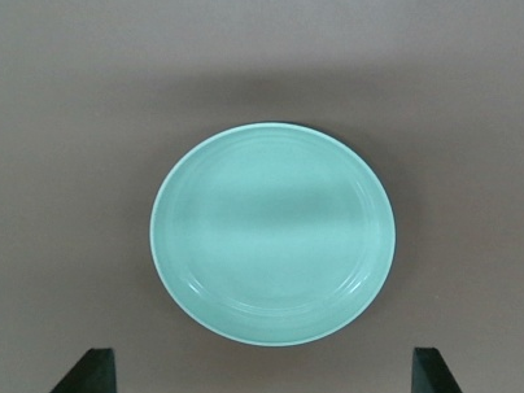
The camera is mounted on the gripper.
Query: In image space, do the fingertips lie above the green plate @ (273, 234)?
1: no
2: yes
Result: 1
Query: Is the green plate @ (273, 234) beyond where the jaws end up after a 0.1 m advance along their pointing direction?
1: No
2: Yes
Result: 2
